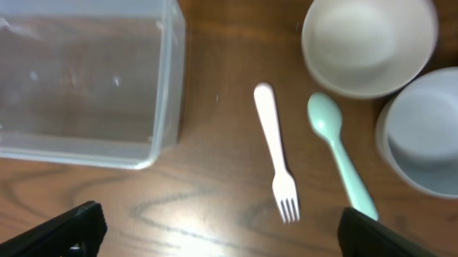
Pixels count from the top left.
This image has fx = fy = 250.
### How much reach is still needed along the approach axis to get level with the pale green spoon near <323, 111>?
About 194 mm

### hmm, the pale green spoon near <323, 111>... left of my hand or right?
Right

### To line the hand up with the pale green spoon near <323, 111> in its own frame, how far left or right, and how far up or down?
Right: 117 mm, then down: 23 mm

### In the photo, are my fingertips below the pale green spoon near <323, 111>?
Yes

